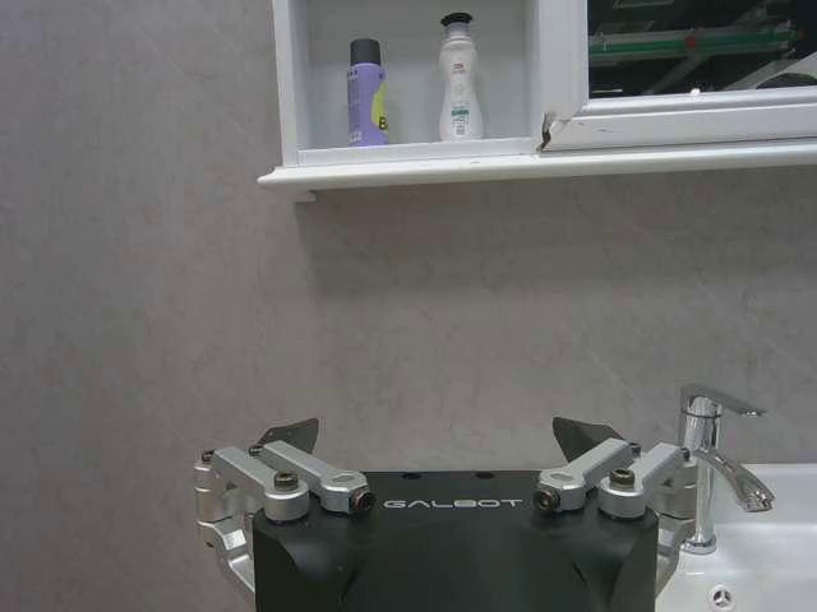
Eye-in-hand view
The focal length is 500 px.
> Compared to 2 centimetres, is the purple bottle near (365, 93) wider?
Yes
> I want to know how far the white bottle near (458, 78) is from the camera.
55.8 centimetres
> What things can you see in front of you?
Two bottles, a cabinet, a faucet, a sink, a wall
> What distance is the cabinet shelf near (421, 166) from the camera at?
51.6 centimetres
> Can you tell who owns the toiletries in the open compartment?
I can't tell from the photo who owns them.
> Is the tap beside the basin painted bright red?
No, it's shiny silver.
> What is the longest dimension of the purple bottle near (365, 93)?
12.0 centimetres
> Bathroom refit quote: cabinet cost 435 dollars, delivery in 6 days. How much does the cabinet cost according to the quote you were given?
435 dollars
